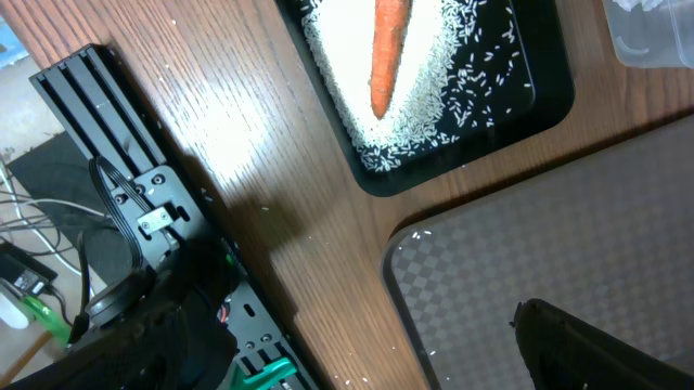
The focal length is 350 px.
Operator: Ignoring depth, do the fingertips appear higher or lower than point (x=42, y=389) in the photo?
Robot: Higher.
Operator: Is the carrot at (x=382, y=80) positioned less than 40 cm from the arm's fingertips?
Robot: Yep.
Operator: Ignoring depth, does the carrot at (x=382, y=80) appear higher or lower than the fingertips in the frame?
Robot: Higher.
